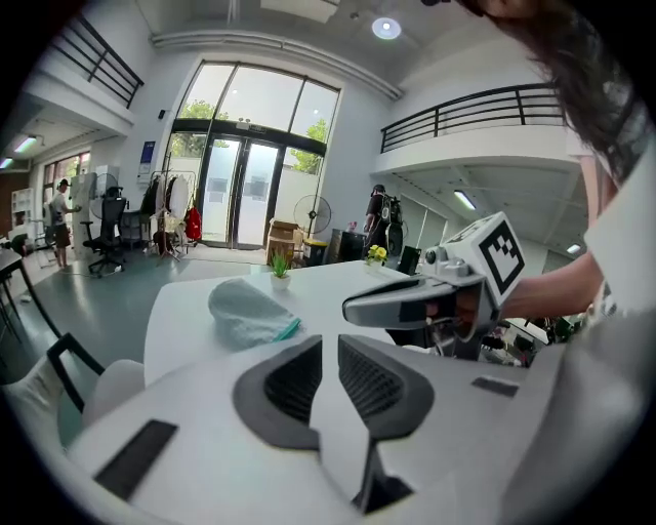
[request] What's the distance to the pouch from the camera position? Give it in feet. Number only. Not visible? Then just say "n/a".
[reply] 0.9
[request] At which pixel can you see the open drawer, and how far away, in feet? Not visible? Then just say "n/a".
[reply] n/a
